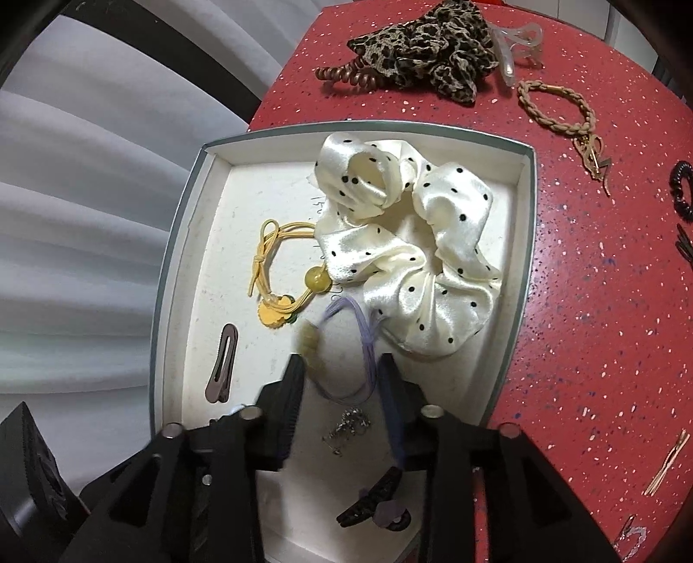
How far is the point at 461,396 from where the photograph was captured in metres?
0.11

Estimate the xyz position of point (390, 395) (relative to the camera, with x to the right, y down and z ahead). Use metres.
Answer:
(0.016, 0.041, 0.089)

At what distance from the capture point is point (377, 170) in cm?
8.4

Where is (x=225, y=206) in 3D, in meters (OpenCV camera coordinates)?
(-0.091, -0.057, 0.182)

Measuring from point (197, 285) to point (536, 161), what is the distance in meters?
0.23

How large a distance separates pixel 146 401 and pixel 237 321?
42.9 centimetres

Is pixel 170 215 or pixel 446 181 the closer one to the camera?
pixel 446 181

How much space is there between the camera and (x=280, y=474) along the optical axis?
137 millimetres

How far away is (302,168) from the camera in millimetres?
158

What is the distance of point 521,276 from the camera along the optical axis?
8.5 centimetres

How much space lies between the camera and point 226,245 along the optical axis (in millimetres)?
175

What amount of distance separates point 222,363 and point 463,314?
5.91 inches

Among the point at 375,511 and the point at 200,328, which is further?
the point at 200,328

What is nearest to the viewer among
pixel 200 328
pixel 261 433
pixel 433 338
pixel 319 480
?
pixel 261 433

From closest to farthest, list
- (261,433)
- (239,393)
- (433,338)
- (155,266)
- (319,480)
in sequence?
(261,433), (433,338), (319,480), (239,393), (155,266)

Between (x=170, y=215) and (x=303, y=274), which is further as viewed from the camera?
(x=170, y=215)

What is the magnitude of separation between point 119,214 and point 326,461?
0.35m

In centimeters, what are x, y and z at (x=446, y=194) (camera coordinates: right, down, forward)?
(3.4, -3.0, 8.3)

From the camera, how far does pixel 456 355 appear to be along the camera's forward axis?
4.47 inches

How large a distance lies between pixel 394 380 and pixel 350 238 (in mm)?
58

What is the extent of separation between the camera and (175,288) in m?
0.17

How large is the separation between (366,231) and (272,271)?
7.0 centimetres

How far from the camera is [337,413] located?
0.13 meters
